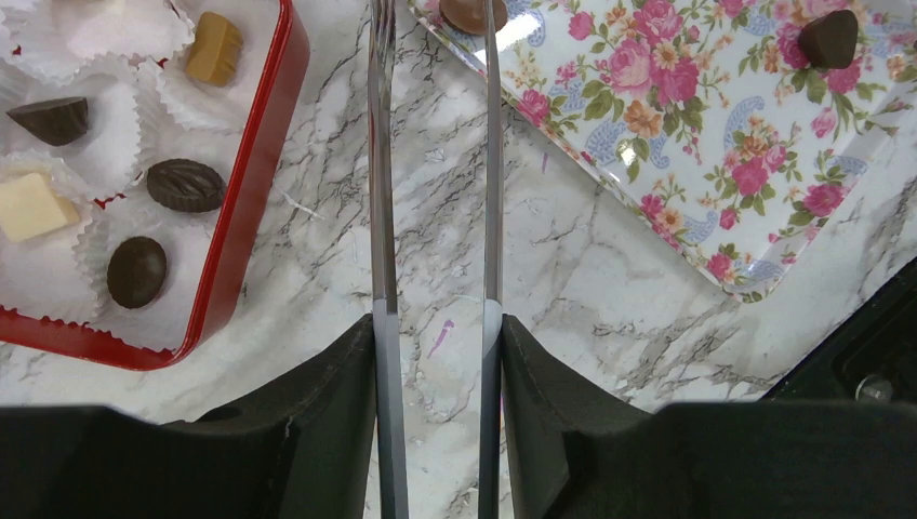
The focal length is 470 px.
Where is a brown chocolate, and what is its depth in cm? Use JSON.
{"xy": [208, 67], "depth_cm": 22.2}
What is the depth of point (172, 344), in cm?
24.7
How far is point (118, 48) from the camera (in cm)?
21.9
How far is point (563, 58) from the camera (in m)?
0.269
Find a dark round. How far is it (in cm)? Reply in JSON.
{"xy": [138, 270], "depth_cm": 23.0}
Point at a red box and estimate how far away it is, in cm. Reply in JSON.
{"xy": [68, 340], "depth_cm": 20.5}
